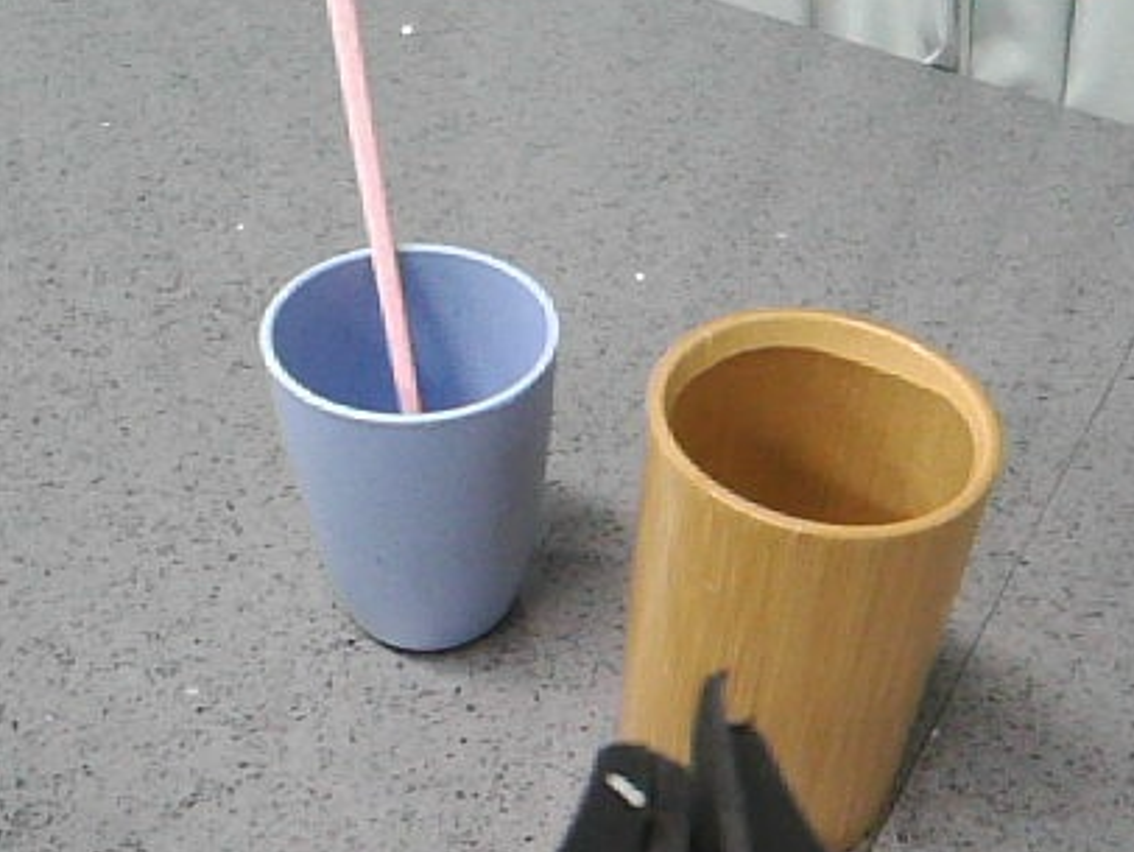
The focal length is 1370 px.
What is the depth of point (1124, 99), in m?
0.71
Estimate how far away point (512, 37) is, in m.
0.74
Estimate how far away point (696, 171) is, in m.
0.65
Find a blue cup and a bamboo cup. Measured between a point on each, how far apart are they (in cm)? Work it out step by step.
Blue cup: pixel (423, 501), depth ~ 36.1 cm
Bamboo cup: pixel (825, 456), depth ~ 36.7 cm
Difference in the image plane ~ 10.7 cm
Depth difference = 36.7 - 36.1 = 0.6 cm
Distance = sqrt(difference in the image plane**2 + depth difference**2) = sqrt(10.7**2 + 0.6**2) = 10.7 cm
